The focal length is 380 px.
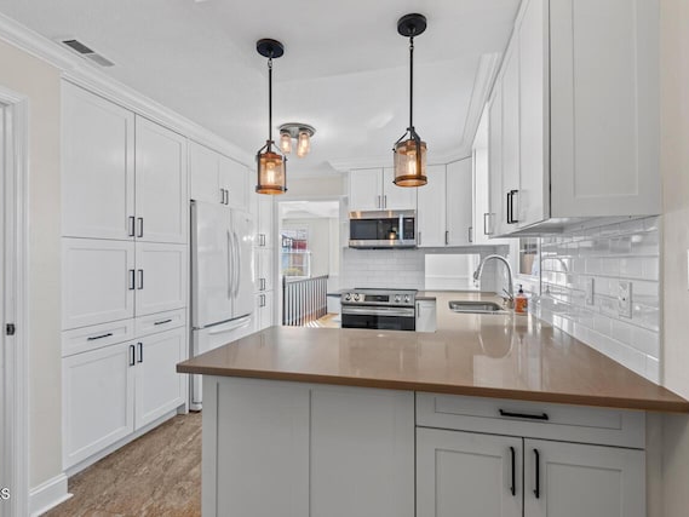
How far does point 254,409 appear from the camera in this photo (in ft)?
4.58

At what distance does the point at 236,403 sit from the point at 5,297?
137cm

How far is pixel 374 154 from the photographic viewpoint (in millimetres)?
4073

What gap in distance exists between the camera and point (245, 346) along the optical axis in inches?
65.1

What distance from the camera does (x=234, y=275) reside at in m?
3.64

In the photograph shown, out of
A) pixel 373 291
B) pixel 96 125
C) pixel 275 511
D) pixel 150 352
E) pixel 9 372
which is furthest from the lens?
pixel 373 291

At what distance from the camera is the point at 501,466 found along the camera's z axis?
1168mm

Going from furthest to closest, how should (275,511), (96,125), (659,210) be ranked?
(96,125) → (275,511) → (659,210)

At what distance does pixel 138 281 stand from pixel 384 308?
2.14 m

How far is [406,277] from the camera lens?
4.36 m

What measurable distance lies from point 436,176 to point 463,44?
2.37 metres

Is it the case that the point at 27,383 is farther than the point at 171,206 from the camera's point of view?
No

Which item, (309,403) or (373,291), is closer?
(309,403)

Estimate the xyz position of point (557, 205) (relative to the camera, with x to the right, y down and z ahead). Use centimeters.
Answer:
(66, -17, 116)

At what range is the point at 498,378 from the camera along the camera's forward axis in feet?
3.87

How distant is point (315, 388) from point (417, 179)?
938 mm

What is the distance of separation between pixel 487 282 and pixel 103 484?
3.61 m

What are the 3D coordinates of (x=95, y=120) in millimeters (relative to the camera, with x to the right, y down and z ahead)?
(-1520, -842, 2370)

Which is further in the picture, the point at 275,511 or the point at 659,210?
the point at 275,511

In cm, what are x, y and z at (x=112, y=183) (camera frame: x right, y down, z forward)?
(-148, -48, 248)

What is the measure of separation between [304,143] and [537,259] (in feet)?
6.70

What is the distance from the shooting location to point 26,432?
1941mm

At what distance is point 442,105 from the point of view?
2.74 metres
